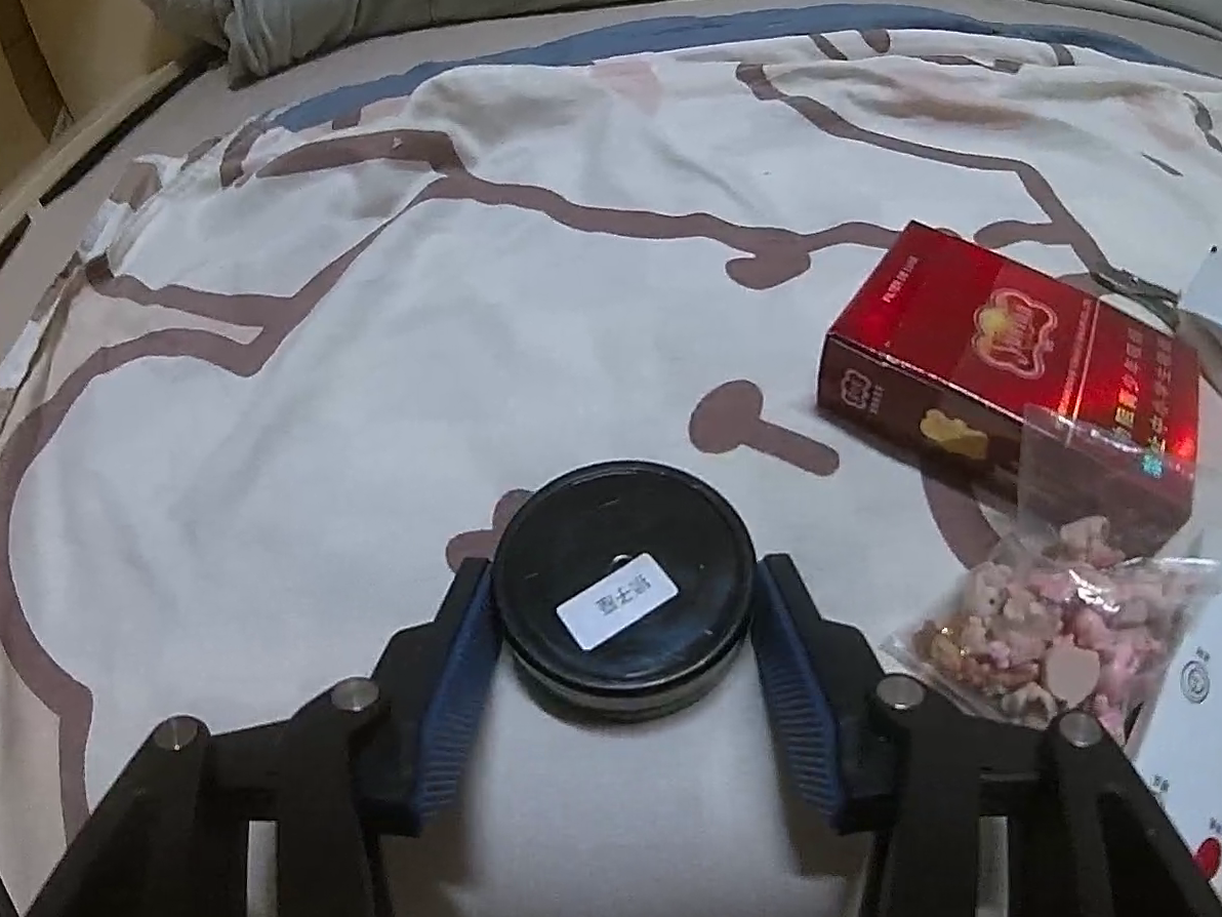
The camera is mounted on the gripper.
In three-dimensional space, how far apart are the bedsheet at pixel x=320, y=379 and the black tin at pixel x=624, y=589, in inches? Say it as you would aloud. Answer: four inches
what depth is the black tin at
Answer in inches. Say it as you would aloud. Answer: four inches
